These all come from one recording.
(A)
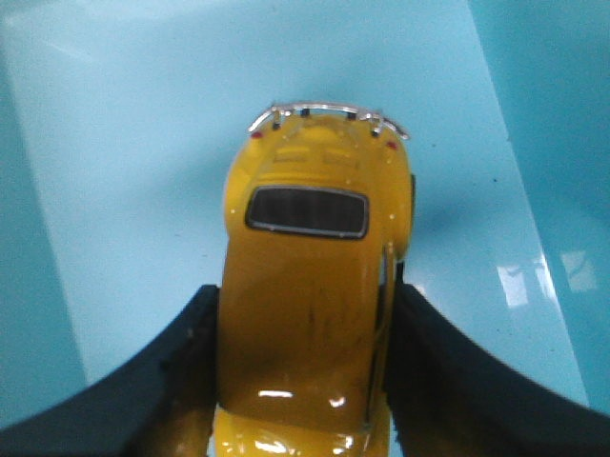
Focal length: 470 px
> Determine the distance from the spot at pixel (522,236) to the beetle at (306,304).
Approximately 153 millimetres.
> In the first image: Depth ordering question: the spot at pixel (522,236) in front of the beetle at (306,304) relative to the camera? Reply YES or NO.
NO.
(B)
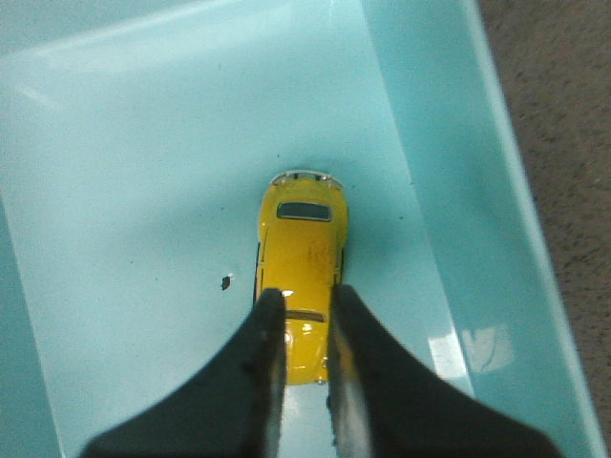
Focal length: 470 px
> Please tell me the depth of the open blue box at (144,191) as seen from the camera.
Approximately 263 millimetres.
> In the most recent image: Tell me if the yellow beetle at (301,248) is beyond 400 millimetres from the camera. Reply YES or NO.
NO.
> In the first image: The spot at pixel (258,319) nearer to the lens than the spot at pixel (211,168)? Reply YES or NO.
YES.
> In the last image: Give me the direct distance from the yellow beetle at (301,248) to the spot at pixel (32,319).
Approximately 152 millimetres.
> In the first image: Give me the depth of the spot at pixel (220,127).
Approximately 219 millimetres.
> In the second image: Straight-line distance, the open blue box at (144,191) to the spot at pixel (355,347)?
Approximately 208 millimetres.
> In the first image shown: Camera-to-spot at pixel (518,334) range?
Approximately 213 millimetres.
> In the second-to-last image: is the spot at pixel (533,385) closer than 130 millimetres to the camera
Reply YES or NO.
YES.
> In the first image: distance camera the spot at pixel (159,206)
Approximately 222 millimetres.
